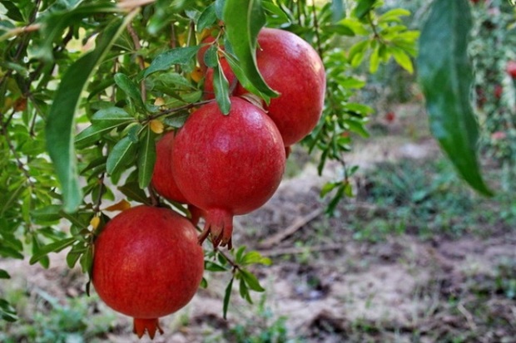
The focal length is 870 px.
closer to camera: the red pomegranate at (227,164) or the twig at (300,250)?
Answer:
the red pomegranate
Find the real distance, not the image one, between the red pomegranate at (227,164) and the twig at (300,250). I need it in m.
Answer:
2.00 m
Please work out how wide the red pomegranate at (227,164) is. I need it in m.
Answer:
0.07 m
